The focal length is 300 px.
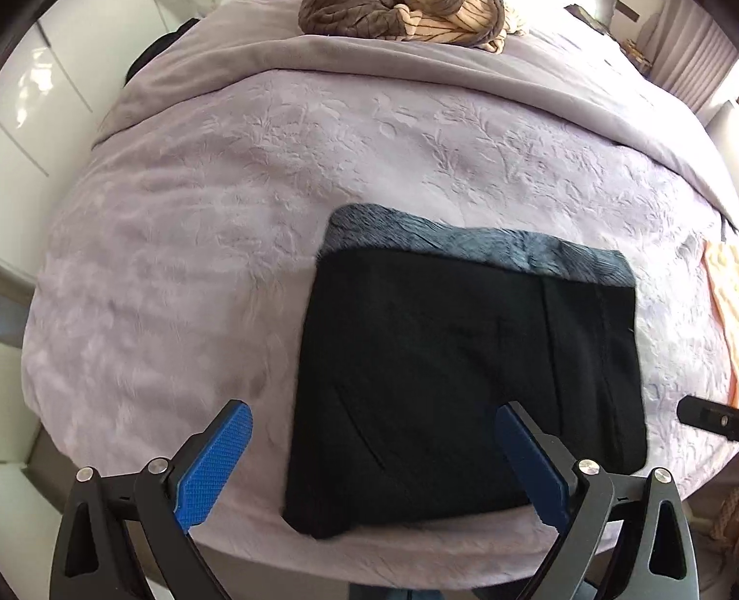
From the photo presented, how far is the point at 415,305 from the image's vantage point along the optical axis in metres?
0.177

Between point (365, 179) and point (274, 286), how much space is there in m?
0.132

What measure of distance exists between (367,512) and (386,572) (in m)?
0.096

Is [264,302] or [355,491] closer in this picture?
[355,491]

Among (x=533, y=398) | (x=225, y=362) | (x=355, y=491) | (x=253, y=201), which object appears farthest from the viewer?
(x=253, y=201)

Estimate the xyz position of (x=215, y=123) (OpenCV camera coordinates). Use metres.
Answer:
(-0.198, -0.231, 0.305)

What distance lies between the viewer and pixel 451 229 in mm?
201

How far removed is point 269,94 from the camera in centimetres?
31.5

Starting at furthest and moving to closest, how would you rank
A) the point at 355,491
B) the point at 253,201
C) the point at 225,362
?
the point at 253,201 → the point at 225,362 → the point at 355,491

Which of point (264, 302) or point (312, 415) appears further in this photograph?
point (264, 302)

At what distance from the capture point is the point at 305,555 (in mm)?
165

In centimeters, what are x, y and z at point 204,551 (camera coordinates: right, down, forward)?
(-14.5, 21.4, 16.1)

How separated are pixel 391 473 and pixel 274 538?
12.4 centimetres

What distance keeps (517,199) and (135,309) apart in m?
0.417

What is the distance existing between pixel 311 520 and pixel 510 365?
156mm

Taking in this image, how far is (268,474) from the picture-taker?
0.627 feet

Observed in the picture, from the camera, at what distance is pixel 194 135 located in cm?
30.1

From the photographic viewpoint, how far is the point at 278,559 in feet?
0.533

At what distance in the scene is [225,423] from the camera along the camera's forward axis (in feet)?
0.301

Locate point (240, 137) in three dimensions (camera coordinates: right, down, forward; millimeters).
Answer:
(-151, -193, 294)

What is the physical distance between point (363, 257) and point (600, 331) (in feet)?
0.615

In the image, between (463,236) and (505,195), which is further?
(505,195)

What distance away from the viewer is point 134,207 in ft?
0.915
